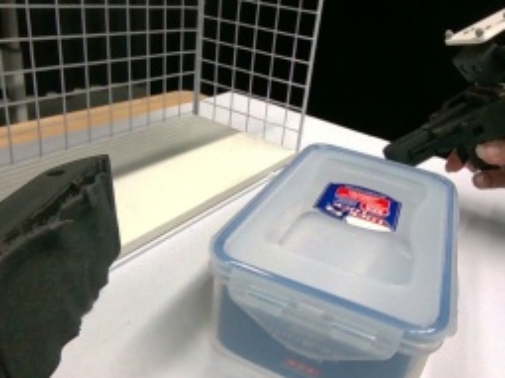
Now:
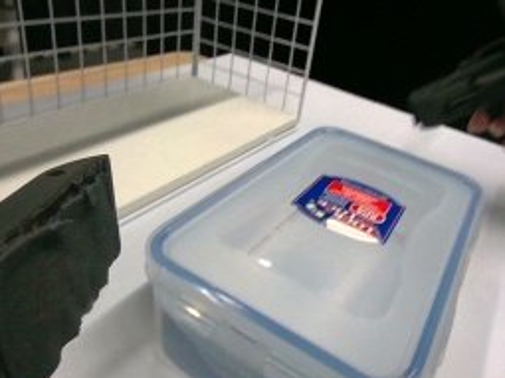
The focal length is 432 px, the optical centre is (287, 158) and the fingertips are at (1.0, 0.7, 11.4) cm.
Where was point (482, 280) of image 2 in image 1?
[466, 276]
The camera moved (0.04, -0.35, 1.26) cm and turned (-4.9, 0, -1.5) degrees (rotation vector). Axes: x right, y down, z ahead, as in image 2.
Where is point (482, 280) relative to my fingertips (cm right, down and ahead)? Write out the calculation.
Match in image 1: (466, 276)
Lens distortion: too large to triangulate
Estimated depth ≈ 30.1 cm
Right of the camera = (x - centre x) × depth / focal length = (482 - 287) × 30.1 / 432 = 13.6 cm
Down from the camera = (y - centre y) × depth / focal length = (280 - 158) × 30.1 / 432 = 8.5 cm
Offset = (right, down, depth) - fingertips = (13.6, 8.5, 30.1) - (1.0, 0.7, 11.4) = (12.6, 7.8, 18.7) cm
Between the fingers? no
